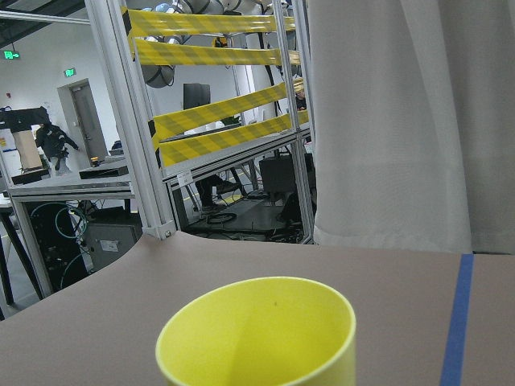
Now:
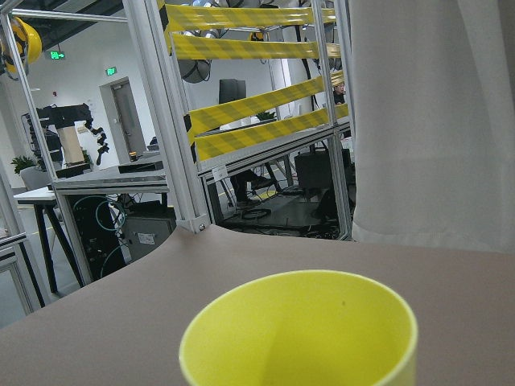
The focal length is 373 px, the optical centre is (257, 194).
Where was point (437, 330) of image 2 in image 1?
[381, 322]
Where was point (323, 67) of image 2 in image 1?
[285, 73]
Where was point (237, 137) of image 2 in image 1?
[202, 142]
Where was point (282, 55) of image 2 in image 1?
[246, 62]
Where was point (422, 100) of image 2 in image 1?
[376, 109]
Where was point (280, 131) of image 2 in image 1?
[244, 136]
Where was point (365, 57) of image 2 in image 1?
[324, 68]
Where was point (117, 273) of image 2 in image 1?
[81, 282]
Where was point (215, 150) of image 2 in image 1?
[179, 156]
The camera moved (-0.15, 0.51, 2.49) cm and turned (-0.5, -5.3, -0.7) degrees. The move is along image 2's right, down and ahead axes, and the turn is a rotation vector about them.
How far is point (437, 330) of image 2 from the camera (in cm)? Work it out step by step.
Same point in image 1: (381, 322)
Lens distortion: small
Without the rotation = (381, 322) rotated by (0.5, 5.3, 0.7) degrees = (419, 325)
Disparity in x = 419 - 437 = -18 px
Pixels from centre = 419 - 257 = 162 px
Depth = (focal length * move right - pixels from centre * move ahead) / disparity = (373 * (-0.15) - 162 * 2.49) / (-18) = (-55.95 - 403.38) / (-18) = -459.33 / (-18) = 25.5 cm
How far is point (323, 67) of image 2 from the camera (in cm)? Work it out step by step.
Same point in image 1: (285, 73)
Lens distortion: small
Without the rotation = (285, 73) rotated by (0.5, 5.3, 0.7) degrees = (322, 69)
Disparity in y = 69 - 67 = 2 px, too small to triangulate
Depth ≈ 215.6 cm
